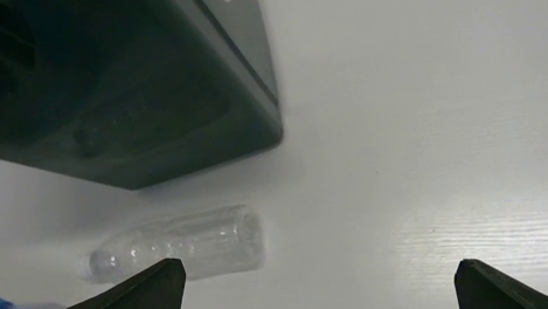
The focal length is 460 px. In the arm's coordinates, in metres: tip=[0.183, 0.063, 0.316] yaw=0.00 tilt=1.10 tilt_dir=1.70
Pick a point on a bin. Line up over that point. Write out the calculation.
Bin: at (109, 59)
Where the gripper would land: (402, 293)
Error right in the image: about -0.151 m
Error up in the image: about 0.136 m
Image right, in the arm's axes = (cos(yaw), sin(yaw)) = (cos(0.00), sin(0.00)) = (1.000, 0.000)
Image up, in the arm's axes = (-sin(yaw), cos(yaw)) = (0.000, 1.000)
Move = error right * image right + error up * image up = -0.151 * (1.000, 0.000) + 0.136 * (0.000, 1.000) = (-0.151, 0.136) m
New position = tip + move = (0.183, 0.063) + (-0.151, 0.136) = (0.032, 0.199) m
Distance to move = sqrt((-0.151)^2 + 0.136^2) = 0.203 m
Lined up already (within 0.02 m)? 0.203 >= 0.02, so no
